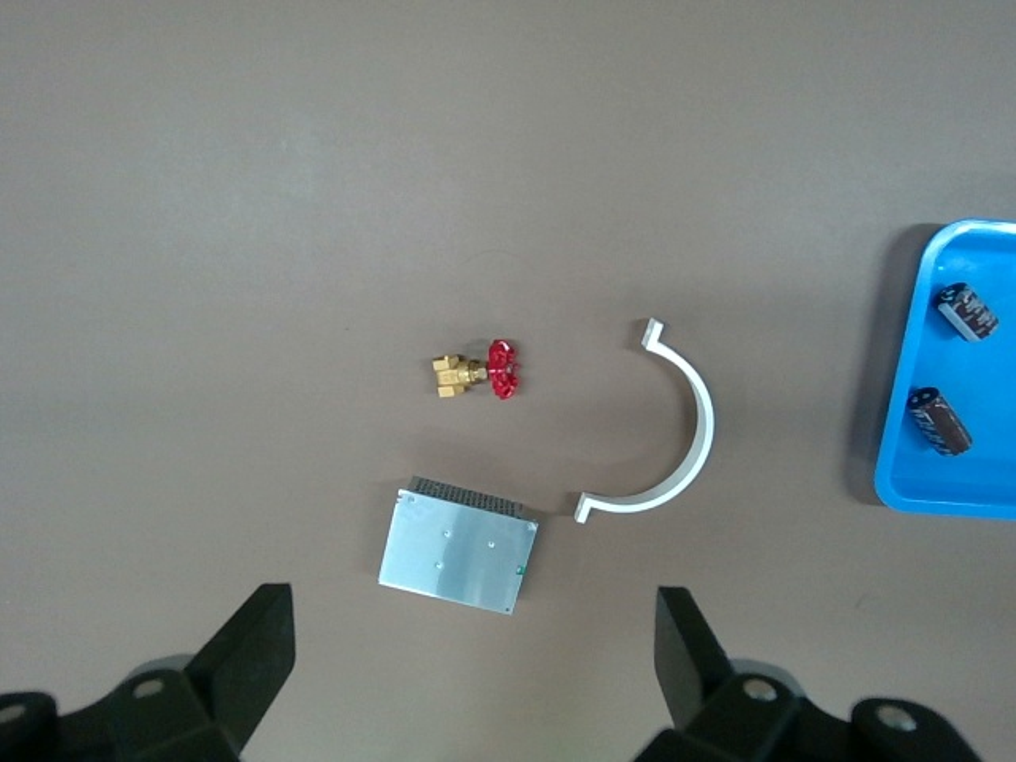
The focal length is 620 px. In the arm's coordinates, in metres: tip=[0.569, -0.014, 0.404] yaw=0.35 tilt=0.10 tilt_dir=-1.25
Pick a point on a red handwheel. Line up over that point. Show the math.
Red handwheel: pixel (502, 365)
Where the gripper would land: (502, 382)
Error right in the image ≈ 0.001 m
Error up in the image ≈ 0.014 m
Image right, in the arm's axes = (cos(yaw), sin(yaw)) = (cos(0.35), sin(0.35)) = (0.939, 0.343)
Image up, in the arm's axes = (-sin(yaw), cos(yaw)) = (-0.343, 0.939)
Move = error right × image right + error up × image up = 0.001 × (0.939, 0.343) + 0.014 × (-0.343, 0.939) = (-0.004, 0.013) m
Target = tip + move = (0.569, -0.014) + (-0.004, 0.013) = (0.565, -0.001) m
Length of the move = √((-0.004)² + 0.013²) = 0.014 m
Lined up before moving (within 0.02 m)? 0.014 < 0.02, so yes
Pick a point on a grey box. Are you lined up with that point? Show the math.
Grey box: pixel (461, 543)
Where the gripper would land: (502, 382)
Error right in the image ≈ -0.041 m
Error up in the image ≈ -0.151 m
Image right, in the arm's axes = (cos(yaw), sin(yaw)) = (cos(0.35), sin(0.35)) = (0.939, 0.343)
Image up, in the arm's axes = (-sin(yaw), cos(yaw)) = (-0.343, 0.939)
Move = error right × image right + error up × image up = -0.041 × (0.939, 0.343) + (-0.151) × (-0.343, 0.939) = (0.013, -0.156) m
Target = tip + move = (0.569, -0.014) + (0.013, -0.156) = (0.582, -0.170) m
Length of the move = √(0.013² + (-0.156)²) = 0.157 m
Lined up (within 0.02 m)? 0.157 ≥ 0.02, so no
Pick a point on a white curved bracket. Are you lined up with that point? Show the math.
White curved bracket: pixel (686, 472)
Where the gripper would land: (502, 382)
Error right in the image ≈ 0.167 m
Error up in the image ≈ -0.092 m
Image right, in the arm's axes = (cos(yaw), sin(yaw)) = (cos(0.35), sin(0.35)) = (0.939, 0.343)
Image up, in the arm's axes = (-sin(yaw), cos(yaw)) = (-0.343, 0.939)
Move = error right × image right + error up × image up = 0.167 × (0.939, 0.343) + (-0.092) × (-0.343, 0.939) = (0.188, -0.029) m
Target = tip + move = (0.569, -0.014) + (0.188, -0.029) = (0.757, -0.043) m
Length of the move = √(0.188² + (-0.029)²) = 0.190 m
Lined up (within 0.02 m)? 0.190 ≥ 0.02, so no
